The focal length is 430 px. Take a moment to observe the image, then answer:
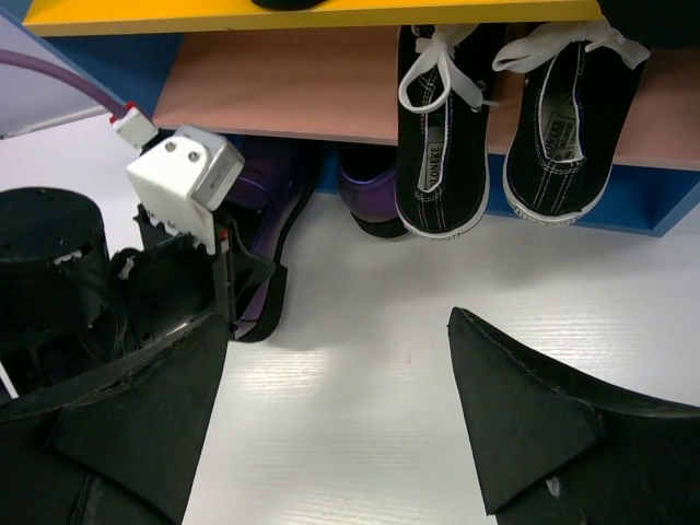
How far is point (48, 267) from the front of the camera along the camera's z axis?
0.19m

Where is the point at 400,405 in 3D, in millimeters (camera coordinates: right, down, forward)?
(48, 139, 429)

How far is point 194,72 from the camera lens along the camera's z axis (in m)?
0.44

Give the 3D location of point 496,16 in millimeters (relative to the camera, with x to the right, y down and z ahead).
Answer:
(69, -120, 206)

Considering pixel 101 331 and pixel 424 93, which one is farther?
pixel 424 93

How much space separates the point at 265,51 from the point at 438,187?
0.27 m

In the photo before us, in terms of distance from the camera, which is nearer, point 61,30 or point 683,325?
point 61,30

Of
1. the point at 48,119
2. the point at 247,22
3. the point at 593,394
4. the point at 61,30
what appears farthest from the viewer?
the point at 48,119

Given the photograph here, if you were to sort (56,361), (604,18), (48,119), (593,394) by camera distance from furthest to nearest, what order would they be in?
1. (48,119)
2. (56,361)
3. (604,18)
4. (593,394)

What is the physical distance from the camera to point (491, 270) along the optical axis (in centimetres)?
43.7

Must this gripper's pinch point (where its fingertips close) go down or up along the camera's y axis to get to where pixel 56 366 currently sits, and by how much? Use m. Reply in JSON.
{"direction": "down", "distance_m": 0.034}

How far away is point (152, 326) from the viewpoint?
26.8 cm

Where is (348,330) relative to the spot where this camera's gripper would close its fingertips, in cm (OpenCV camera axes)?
(0.1, 5.1, 31.7)

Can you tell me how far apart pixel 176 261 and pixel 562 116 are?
25.6 cm

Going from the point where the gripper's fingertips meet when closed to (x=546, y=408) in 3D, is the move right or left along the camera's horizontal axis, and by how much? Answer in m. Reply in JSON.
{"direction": "right", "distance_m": 0.040}

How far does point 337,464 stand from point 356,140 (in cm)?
31.3

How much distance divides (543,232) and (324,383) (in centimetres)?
27.3

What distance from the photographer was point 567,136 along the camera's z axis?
24.9cm

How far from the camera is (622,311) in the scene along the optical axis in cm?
39.1

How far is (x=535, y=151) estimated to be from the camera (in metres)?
0.24

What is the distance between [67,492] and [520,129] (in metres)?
0.28

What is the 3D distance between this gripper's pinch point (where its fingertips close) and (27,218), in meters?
0.15

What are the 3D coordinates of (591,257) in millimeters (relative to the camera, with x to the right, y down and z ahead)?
(229, -8, 411)

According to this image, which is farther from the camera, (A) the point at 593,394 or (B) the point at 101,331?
(B) the point at 101,331

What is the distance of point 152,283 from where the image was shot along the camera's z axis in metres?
0.27

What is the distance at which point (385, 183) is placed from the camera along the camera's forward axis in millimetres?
383

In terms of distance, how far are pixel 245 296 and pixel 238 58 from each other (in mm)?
241
